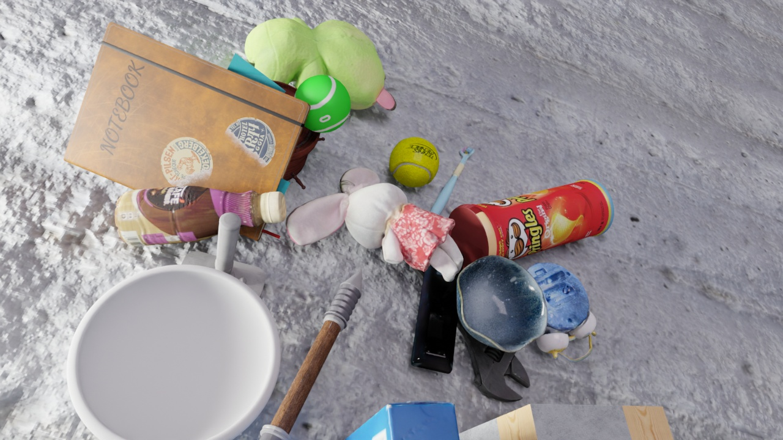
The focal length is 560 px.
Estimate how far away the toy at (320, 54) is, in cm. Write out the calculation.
Opposite edges: (244, 48), (396, 102)
Physical size parallel to the image plane ≈ 22.0 cm
Apparent size = √((396 − 244)² + (102 − 48)²) = 161 px
Depth = focal length × physical size / apparent size = 560 × 22.0 / 161 = 76.5 cm
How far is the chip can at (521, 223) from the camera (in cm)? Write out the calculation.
Opposite edges: (453, 238), (613, 206)
Physical size parallel to the image plane ≈ 21.2 cm
Apparent size = √((613 − 453)² + (238 − 206)²) = 163 px
Depth = focal length × physical size / apparent size = 560 × 21.2 / 163 = 72.8 cm
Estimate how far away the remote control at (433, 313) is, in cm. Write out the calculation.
Opposite edges: (438, 272), (425, 369)
Physical size parallel to the image plane ≈ 11.2 cm
Apparent size = √((438 − 425)² + (369 − 272)²) = 98 px
Depth = focal length × physical size / apparent size = 560 × 11.2 / 98 = 64.0 cm
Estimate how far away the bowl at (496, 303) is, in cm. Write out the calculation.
Opposite edges: (501, 257), (501, 351)
Physical size parallel to the image plane ≈ 10.6 cm
Apparent size = 351 − 257 = 94 px
Depth = focal length × physical size / apparent size = 560 × 10.6 / 94 = 63.1 cm
